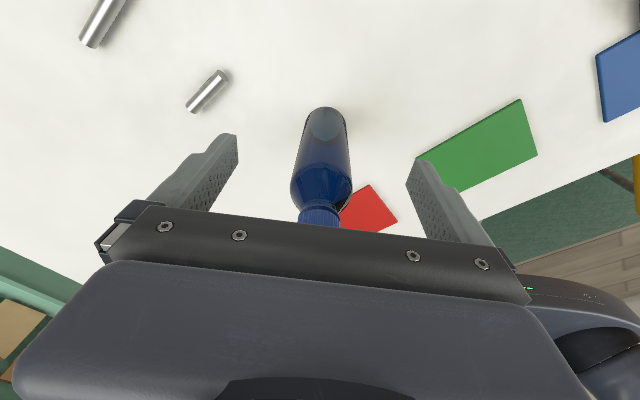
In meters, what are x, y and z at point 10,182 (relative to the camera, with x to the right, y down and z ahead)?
(-0.488, -0.028, 0.398)

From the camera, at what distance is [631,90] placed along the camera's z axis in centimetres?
27.7

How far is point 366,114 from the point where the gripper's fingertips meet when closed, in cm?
17.7

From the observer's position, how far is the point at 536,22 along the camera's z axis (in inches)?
9.80

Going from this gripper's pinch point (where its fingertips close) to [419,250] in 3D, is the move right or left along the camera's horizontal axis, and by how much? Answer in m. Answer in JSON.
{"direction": "right", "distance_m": 0.027}

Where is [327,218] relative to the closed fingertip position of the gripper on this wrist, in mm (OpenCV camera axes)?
(2, 37, -3)

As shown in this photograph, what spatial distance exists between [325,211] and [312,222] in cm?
1.4

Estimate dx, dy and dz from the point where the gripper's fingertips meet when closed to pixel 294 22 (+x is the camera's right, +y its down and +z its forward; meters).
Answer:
(-0.029, -0.156, 0.095)

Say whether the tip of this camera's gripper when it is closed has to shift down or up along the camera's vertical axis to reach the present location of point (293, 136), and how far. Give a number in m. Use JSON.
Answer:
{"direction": "up", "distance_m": 0.058}

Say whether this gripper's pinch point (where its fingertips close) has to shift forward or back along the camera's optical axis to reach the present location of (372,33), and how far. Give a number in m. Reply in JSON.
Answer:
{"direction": "forward", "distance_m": 0.098}

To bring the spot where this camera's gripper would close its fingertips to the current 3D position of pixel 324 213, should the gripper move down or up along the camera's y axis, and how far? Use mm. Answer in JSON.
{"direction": "down", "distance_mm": 34}

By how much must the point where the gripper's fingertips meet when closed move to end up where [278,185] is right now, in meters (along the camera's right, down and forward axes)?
(-0.066, 0.003, 0.217)

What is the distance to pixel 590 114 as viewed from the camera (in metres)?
0.299

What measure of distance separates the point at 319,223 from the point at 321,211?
1.2 centimetres

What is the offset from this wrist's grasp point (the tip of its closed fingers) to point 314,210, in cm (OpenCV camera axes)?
(-0.7, 3.2, 0.2)

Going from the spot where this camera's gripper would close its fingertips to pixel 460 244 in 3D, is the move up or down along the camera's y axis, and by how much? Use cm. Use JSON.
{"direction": "down", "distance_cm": 3.9}

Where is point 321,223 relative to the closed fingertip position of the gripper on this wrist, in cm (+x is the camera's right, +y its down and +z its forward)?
(-0.2, 4.0, -0.8)

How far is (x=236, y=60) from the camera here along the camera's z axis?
11.04 inches

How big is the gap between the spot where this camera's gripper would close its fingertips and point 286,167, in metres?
0.206

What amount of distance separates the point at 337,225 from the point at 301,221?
0.92 inches
